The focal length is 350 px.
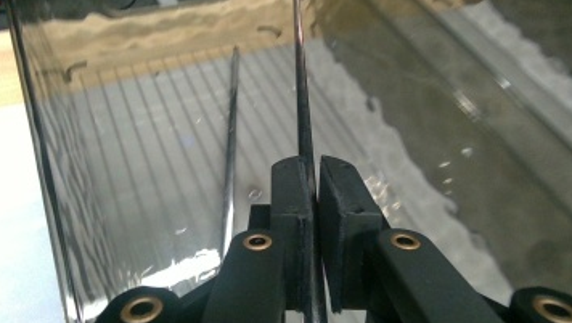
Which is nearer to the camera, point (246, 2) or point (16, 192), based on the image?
point (16, 192)

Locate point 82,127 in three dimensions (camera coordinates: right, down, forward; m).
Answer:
(-0.115, -0.019, 0.193)

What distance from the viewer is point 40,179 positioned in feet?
0.321

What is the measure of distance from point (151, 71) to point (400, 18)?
153 mm

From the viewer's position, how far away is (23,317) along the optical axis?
14.3cm

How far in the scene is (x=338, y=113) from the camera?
228 millimetres

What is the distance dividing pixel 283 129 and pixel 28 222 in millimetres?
141

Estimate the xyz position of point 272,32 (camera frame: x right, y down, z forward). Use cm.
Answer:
(-1.0, -9.6, 25.9)

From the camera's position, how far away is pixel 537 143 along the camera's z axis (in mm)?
149

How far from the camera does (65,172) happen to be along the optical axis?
0.118m

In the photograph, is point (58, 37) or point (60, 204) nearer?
point (60, 204)

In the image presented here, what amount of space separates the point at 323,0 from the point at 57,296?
0.715 feet

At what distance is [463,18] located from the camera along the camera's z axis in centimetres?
31.5

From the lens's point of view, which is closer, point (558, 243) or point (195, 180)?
point (558, 243)

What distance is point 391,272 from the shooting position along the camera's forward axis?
2.47 inches

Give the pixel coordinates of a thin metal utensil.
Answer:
(301, 92)

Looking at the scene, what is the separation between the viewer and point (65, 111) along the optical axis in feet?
0.602
